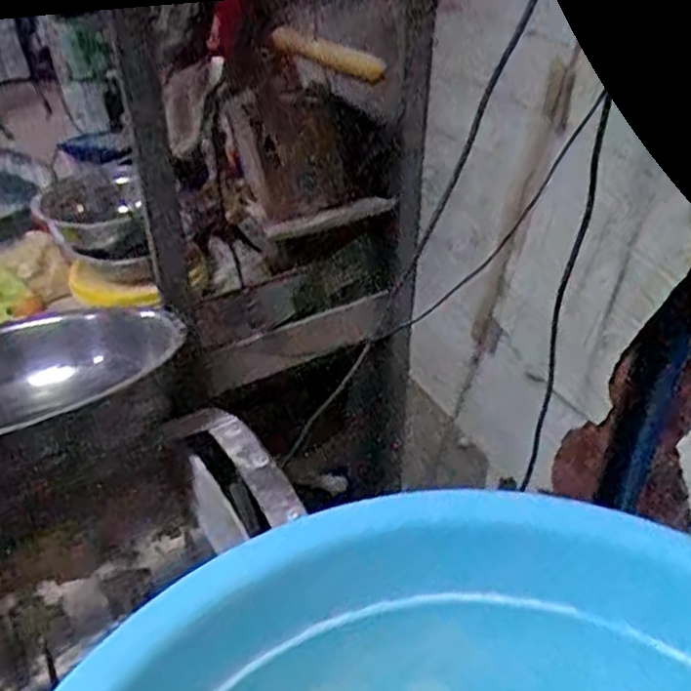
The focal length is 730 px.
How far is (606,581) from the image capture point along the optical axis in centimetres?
46.9

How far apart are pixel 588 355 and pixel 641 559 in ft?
1.564

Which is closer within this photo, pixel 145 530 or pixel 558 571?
pixel 558 571

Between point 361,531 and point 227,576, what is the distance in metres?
0.086

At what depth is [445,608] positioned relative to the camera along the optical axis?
1.605 feet

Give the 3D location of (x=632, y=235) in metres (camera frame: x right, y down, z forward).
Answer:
(0.303, -0.116, 0.773)

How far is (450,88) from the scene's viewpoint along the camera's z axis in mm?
1043

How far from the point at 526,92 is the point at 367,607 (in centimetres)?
74.1

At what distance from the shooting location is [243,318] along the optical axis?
1142 mm

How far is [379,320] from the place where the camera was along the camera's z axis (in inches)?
48.24

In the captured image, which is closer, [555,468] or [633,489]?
[633,489]

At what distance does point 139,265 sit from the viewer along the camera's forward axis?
40.78 inches

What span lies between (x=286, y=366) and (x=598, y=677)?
2.539 feet

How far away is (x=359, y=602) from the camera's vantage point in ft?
1.546

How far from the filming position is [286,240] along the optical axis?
3.581ft

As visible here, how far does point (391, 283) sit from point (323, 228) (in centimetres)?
15.7

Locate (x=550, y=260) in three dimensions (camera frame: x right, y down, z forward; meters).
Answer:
(0.250, -0.104, 0.892)

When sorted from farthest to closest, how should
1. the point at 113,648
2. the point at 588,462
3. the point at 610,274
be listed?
the point at 588,462
the point at 610,274
the point at 113,648

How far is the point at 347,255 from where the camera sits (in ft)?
3.705

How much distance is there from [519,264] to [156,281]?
20.27 inches

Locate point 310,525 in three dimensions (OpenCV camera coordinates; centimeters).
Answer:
(-2.2, 11.2, 45.6)

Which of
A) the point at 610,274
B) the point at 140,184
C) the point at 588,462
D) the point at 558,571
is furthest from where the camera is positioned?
the point at 140,184
